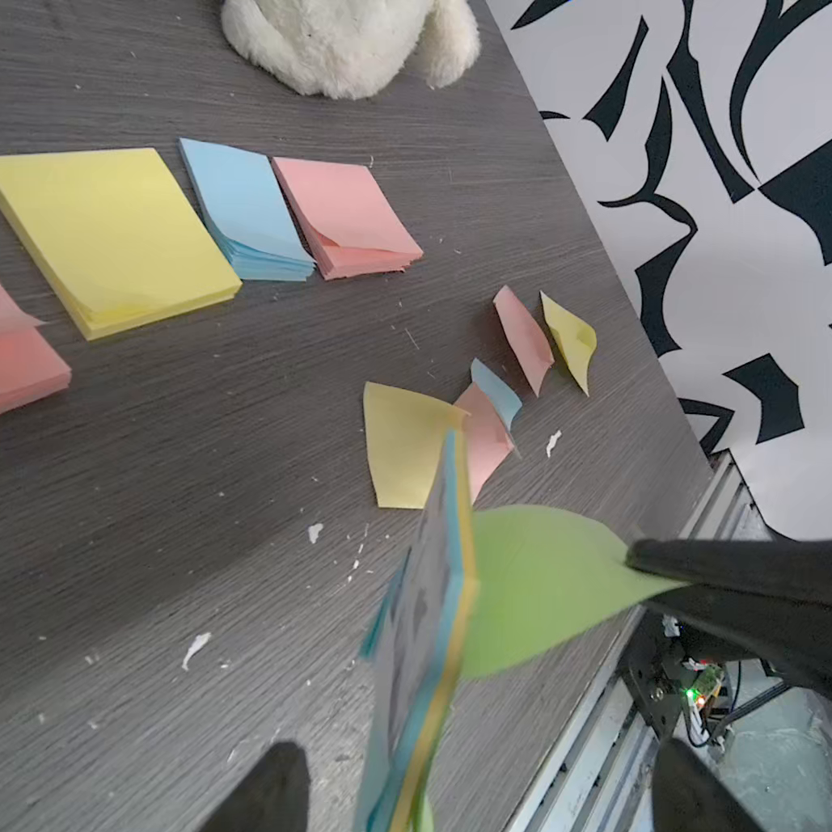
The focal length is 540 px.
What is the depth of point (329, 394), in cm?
31.4
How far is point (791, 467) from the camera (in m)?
0.695
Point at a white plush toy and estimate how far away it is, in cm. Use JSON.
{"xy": [337, 48], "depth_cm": 32.8}
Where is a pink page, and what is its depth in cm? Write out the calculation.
Pixel: (526, 338)
Opposite edges: (502, 287), (544, 375)
Size in pixels = sqrt((544 - 502)**2 + (375 - 287)**2) = 98 px
Real size ~ 8.0 cm
Depth = focal length * real size / size in pixels = 540 * 8.0 / 98 = 44.1 cm
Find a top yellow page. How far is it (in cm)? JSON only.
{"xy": [100, 213], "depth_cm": 24.4}
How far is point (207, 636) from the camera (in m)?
0.232
